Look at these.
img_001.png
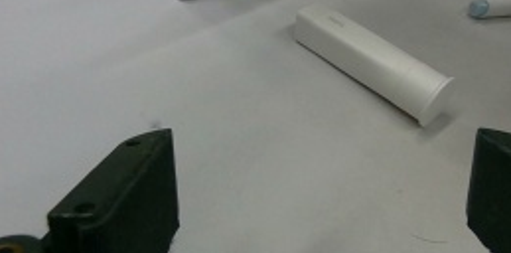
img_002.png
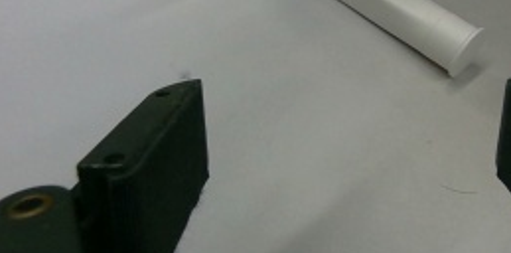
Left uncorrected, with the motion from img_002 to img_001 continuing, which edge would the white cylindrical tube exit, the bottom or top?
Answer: Bottom
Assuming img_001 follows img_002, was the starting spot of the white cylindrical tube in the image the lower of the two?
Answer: No
